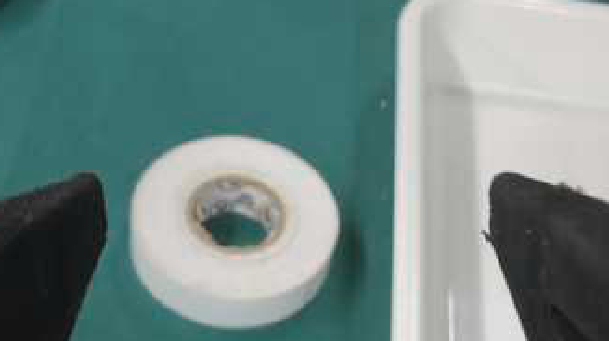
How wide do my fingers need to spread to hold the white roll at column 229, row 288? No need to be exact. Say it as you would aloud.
Three inches.
